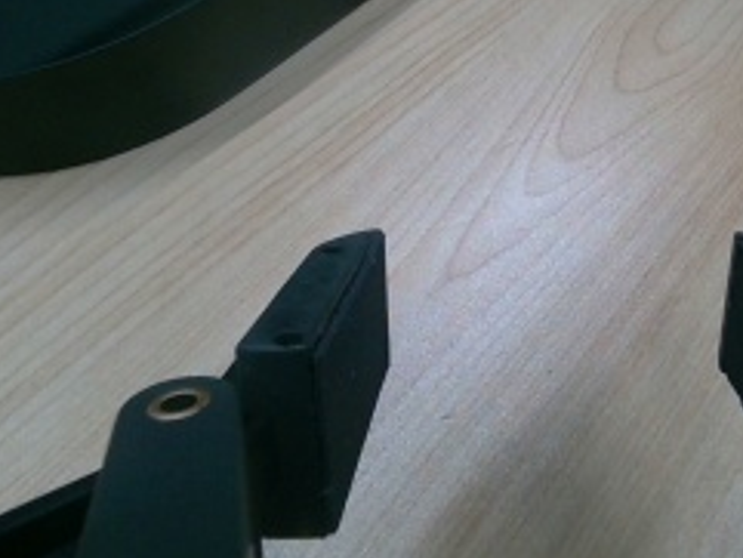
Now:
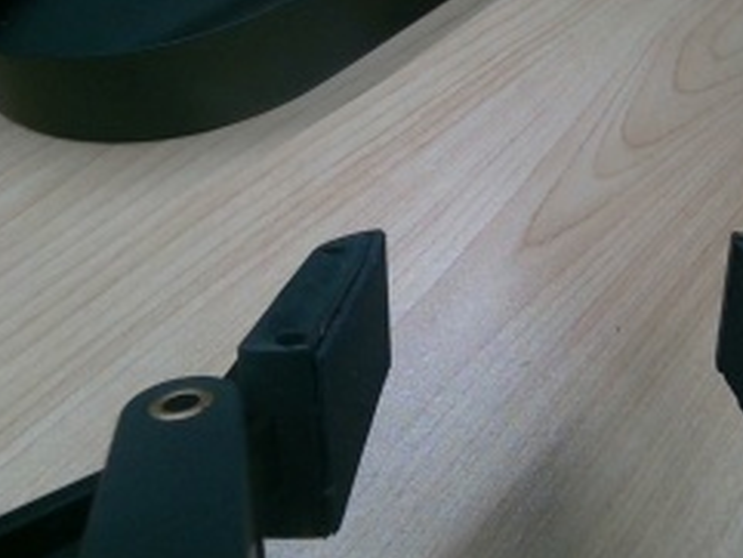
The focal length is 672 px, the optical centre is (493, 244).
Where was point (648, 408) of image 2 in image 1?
[582, 463]
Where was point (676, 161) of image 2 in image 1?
[616, 172]
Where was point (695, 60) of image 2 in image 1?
[638, 55]
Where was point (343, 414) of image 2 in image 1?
on the gripper
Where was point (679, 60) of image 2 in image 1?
[621, 56]
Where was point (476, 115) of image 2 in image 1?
[399, 128]
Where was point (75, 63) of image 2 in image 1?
out of view
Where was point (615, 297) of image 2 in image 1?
[546, 333]
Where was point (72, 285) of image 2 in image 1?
out of view
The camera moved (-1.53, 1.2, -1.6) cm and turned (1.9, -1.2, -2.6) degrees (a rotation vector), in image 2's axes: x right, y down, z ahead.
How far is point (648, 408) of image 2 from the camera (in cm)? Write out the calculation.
Same point in image 1: (582, 463)
Lens distortion: small
Corrected for the turn = (582, 463) rotated by (-1.9, 1.2, 2.6) degrees = (587, 493)
Shift in y = 493 - 408 = 85 px
Pixels from centre = 493 - 244 = 249 px
Depth = (focal length × move down - pixels from centre × move ahead) / shift = (672 × 1.2 - 249 × (-1.6)) / 85 = (806.4 - (-398.4)) / 85 = 1204.8 / 85 = 14.2 cm
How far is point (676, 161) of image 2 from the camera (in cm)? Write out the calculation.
Same point in image 1: (616, 172)
Lens distortion: small
Corrected for the turn = (616, 172) rotated by (-1.9, 1.2, 2.6) degrees = (633, 200)
Shift in x = 633 - 676 = -43 px
Pixels from centre = 633 - 493 = 140 px
Depth = (focal length × move right - pixels from centre × move ahead) / shift = (672 × (-1.53) - 140 × (-1.6)) / (-43) = (-1028.16 - (-224)) / (-43) = -804.16 / (-43) = 18.7 cm
